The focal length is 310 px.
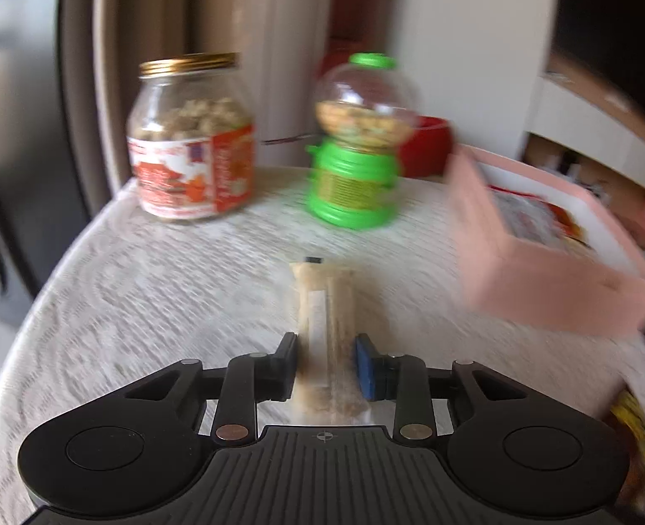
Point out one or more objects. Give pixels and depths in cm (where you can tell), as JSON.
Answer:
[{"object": "beige snack bar", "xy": [325, 299], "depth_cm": 16.2}, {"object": "pink box", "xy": [532, 283], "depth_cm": 17.6}, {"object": "lace tablecloth", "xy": [177, 308]}]

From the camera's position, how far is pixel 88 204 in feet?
1.495

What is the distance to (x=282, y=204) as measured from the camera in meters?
0.289

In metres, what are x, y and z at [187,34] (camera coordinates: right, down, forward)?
(-0.278, -0.469, 0.472)

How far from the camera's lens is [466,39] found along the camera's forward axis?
23.97 inches

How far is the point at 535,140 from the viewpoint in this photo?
3.451ft

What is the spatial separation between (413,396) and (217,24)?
2.316ft

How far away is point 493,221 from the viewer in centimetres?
18.7

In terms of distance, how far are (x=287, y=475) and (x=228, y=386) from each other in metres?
0.038

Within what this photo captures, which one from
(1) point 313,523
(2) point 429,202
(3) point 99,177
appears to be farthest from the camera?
(3) point 99,177

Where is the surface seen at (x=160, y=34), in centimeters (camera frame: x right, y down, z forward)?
(-27.1, -38.2, 36.5)

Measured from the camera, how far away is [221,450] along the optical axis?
0.176 ft

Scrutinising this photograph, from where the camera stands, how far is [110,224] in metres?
0.241

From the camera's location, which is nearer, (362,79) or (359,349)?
(359,349)

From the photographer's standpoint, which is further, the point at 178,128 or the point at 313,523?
the point at 178,128

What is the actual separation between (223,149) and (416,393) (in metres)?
0.223

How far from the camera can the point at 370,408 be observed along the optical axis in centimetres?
13.6

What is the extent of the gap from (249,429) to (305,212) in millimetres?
233
